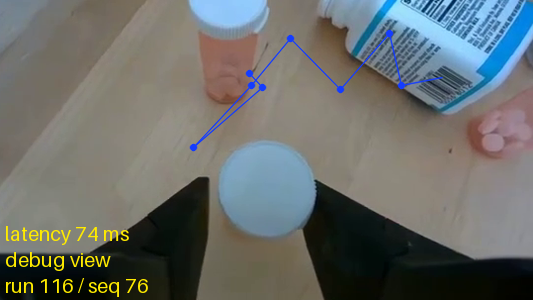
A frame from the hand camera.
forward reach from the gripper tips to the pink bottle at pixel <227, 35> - 1.4 centimeters
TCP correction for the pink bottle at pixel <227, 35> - left: 0.9 centimeters and up: 5.2 centimeters
